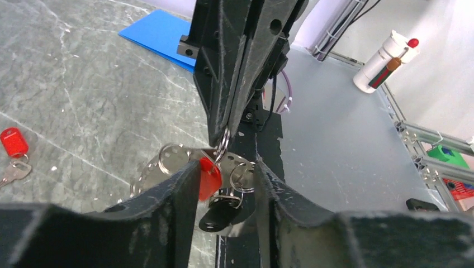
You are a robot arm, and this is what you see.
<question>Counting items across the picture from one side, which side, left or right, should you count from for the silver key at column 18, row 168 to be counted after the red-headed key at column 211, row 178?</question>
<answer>right</answer>
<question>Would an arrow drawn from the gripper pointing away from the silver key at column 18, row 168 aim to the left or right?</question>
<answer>right</answer>
